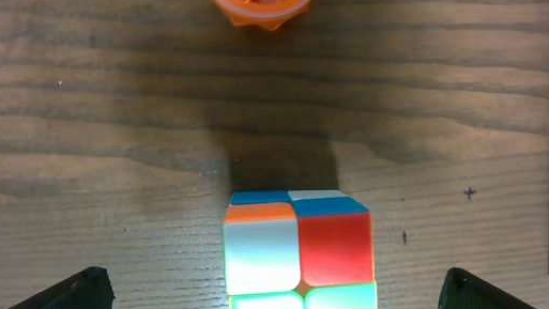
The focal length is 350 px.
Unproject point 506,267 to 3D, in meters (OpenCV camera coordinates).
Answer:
(0.118, 0.057, 0.174)

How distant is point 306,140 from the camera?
0.16m

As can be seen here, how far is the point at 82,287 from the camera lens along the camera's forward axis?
8.2 cm

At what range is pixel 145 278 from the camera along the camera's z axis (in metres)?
0.16

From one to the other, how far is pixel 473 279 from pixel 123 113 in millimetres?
146

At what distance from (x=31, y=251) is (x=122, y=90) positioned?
0.09m

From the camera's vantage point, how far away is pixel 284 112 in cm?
16.2

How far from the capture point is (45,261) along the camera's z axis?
0.16 meters

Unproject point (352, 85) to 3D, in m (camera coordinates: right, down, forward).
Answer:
(0.036, -0.032, 0.164)

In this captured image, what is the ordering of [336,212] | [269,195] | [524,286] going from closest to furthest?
[336,212], [269,195], [524,286]

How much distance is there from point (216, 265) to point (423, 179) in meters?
0.11

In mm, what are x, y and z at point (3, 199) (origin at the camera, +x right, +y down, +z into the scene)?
(-123, 20, 154)

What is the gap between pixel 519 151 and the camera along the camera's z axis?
0.563ft

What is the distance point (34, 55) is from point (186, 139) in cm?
7.6

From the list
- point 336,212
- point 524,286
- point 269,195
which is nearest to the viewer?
point 336,212

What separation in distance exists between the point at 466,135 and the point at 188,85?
134 mm

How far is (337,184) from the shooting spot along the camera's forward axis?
166 mm

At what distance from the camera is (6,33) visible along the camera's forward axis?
15.1 centimetres

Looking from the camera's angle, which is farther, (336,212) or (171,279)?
(171,279)

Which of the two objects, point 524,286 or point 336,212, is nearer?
point 336,212

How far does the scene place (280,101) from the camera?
0.16m

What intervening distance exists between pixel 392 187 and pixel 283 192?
0.05m

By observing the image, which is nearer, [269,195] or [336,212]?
[336,212]
